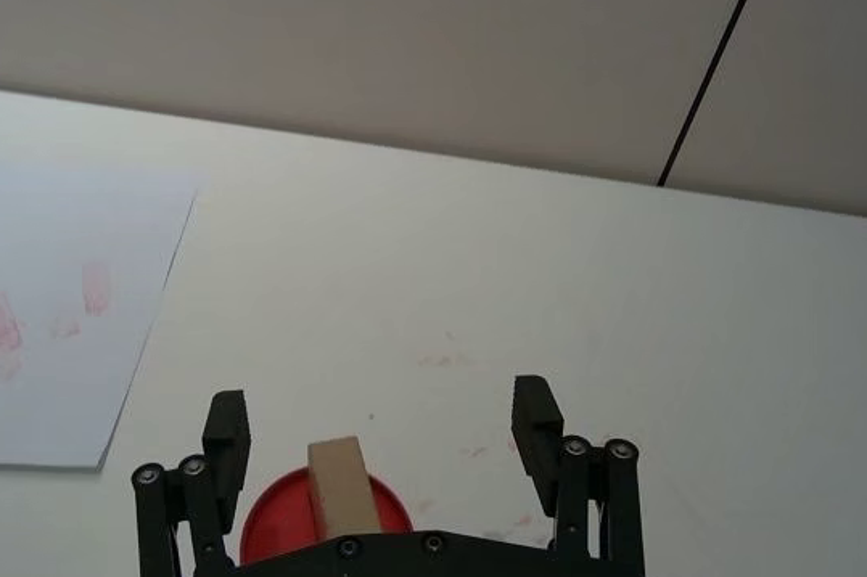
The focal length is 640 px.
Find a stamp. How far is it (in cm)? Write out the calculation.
Position in the image: (341, 486)
Opposite edges: (313, 496), (369, 481)
Apparent size = sqrt((369 - 313)^2 + (496 - 481)^2) = 58 px
Real size ≈ 2.0 cm
Depth = focal length * real size / apparent size = 640 * 2.0 / 58 = 22.1 cm
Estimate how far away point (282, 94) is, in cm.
43.7
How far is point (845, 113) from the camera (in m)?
0.398
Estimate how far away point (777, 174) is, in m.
0.431
